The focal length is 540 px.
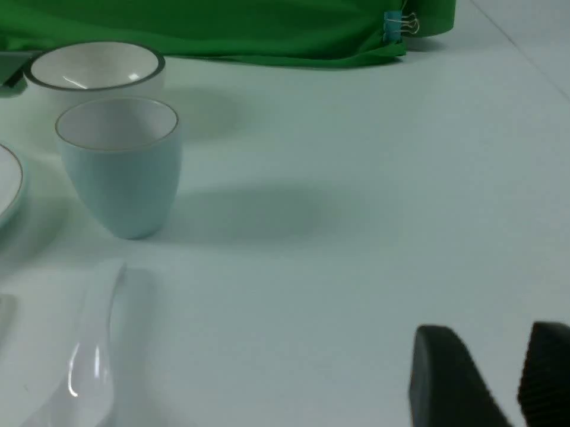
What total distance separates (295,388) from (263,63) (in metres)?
0.41

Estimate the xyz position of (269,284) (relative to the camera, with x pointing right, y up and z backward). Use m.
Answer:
(-0.009, -0.044, -0.330)

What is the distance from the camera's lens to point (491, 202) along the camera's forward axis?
1.362 ft

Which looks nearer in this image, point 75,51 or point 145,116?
point 145,116

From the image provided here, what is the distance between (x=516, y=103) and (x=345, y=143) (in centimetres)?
21.1

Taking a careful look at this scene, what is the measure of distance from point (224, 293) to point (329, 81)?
322 mm

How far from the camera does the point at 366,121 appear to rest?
0.50 metres

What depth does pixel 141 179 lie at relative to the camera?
318 mm

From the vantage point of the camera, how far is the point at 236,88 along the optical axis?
1.786 ft

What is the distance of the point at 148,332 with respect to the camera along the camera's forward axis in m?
0.30

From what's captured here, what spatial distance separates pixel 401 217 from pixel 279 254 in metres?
0.10

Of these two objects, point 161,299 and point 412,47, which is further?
point 412,47

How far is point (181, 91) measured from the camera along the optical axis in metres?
0.53

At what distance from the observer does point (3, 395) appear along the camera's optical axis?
0.26 meters

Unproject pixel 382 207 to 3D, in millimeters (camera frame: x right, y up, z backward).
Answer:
(73, 4, -401)

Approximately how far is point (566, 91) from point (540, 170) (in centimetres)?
18.6

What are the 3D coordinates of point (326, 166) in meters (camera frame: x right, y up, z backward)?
(0.034, 0.038, -0.440)

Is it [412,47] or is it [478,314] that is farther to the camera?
[412,47]

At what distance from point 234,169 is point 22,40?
1.048 ft

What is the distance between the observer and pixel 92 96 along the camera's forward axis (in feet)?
1.32

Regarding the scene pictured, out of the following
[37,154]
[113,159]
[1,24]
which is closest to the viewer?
[113,159]

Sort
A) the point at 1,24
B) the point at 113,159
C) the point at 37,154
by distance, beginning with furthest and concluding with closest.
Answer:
the point at 1,24 > the point at 37,154 > the point at 113,159

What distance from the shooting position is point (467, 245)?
373mm
